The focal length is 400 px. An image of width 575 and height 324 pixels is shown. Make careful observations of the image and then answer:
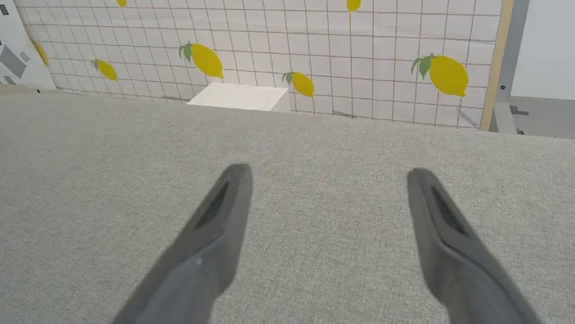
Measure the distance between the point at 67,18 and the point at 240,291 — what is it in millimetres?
1127

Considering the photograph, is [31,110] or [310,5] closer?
[31,110]

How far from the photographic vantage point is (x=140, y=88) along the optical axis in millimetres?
1155

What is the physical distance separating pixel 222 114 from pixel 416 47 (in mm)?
524

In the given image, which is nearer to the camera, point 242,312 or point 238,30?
point 242,312

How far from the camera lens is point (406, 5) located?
77.1cm

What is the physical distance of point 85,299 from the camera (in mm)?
260

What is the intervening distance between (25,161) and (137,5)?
0.718m

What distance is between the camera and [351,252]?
0.264 meters

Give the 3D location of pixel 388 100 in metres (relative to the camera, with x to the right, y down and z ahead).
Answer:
(0.232, -0.141, 0.906)

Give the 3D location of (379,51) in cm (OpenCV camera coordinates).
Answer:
(20.0, -23.9, 84.7)

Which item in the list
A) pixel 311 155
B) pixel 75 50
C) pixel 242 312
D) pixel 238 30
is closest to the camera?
pixel 242 312

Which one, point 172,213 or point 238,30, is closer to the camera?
point 172,213

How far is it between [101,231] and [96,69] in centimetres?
101.7

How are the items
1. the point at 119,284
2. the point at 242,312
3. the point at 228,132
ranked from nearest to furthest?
the point at 242,312 < the point at 119,284 < the point at 228,132

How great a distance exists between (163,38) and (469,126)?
0.767 m

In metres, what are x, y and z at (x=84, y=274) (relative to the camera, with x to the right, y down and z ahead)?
(-0.132, 0.073, 0.276)

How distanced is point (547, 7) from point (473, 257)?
0.991m

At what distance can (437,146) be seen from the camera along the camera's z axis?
1.186ft

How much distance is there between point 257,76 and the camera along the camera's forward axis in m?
0.997

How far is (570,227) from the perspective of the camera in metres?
0.260

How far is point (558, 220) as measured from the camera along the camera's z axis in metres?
0.268

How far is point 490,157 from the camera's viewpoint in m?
0.340
